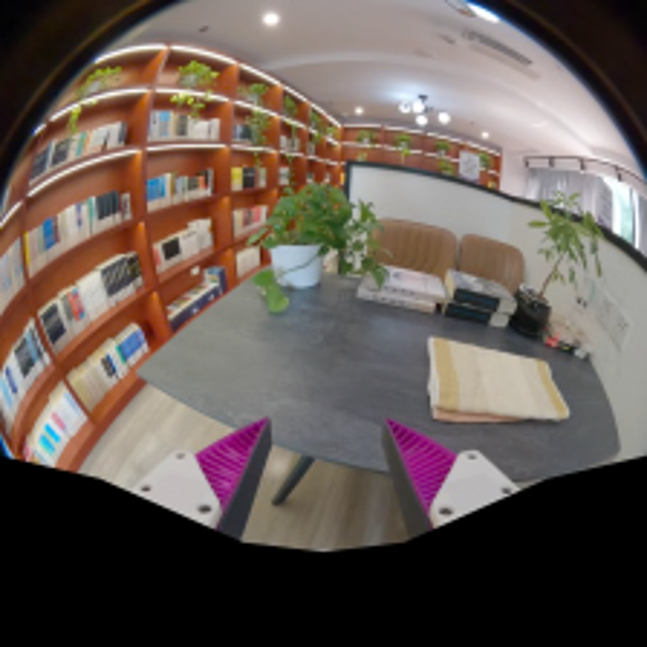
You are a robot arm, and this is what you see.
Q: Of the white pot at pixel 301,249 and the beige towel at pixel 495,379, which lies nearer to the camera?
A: The beige towel.
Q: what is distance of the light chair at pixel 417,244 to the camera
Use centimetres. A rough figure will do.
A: Roughly 106 cm.
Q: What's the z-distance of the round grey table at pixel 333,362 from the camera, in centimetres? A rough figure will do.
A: Roughly 46 cm.
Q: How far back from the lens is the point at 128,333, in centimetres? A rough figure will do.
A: Roughly 127 cm.
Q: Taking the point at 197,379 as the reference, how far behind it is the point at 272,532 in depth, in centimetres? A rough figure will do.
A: Roughly 30 cm.
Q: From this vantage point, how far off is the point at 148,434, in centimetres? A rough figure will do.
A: Roughly 103 cm.
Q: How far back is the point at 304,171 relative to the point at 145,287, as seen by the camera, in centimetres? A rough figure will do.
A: Roughly 171 cm.
